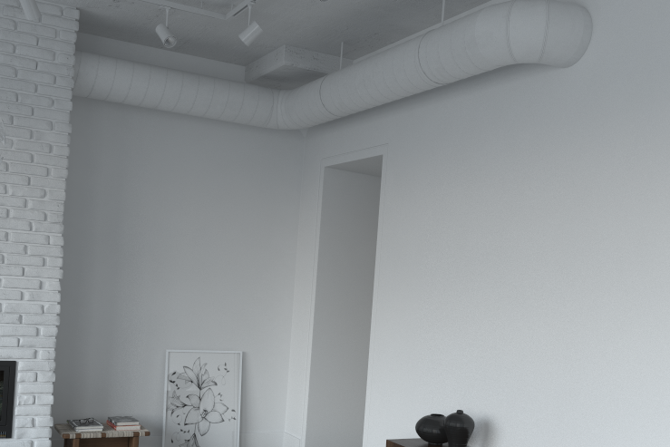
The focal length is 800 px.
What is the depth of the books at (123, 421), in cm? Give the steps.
Opposite edges: (107, 422), (138, 420)
Real size ≈ 23.0 cm
Size in pixels = √((138 - 107)² + (422 - 420)²) = 31 px
Depth = focal length · real size / size in pixels = 800 · 23.0 / 31 = 593.5 cm
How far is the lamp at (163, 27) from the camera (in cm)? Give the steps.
Opposite edges: (165, 7), (174, 46)
Real size ≈ 24.8 cm
Size in pixels = √((174 - 165)² + (46 - 7)²) = 40 px
Depth = focal length · real size / size in pixels = 800 · 24.8 / 40 = 496.0 cm
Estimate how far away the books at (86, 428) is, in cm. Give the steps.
Opposite edges: (72, 428), (103, 427)
Real size ≈ 22.2 cm
Size in pixels = √((103 - 72)² + (428 - 427)²) = 31 px
Depth = focal length · real size / size in pixels = 800 · 22.2 / 31 = 572.9 cm
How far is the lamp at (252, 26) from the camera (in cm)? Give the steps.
Opposite edges: (254, 1), (242, 42)
Real size ≈ 25.9 cm
Size in pixels = √((254 - 242)² + (42 - 1)²) = 43 px
Depth = focal length · real size / size in pixels = 800 · 25.9 / 43 = 481.9 cm
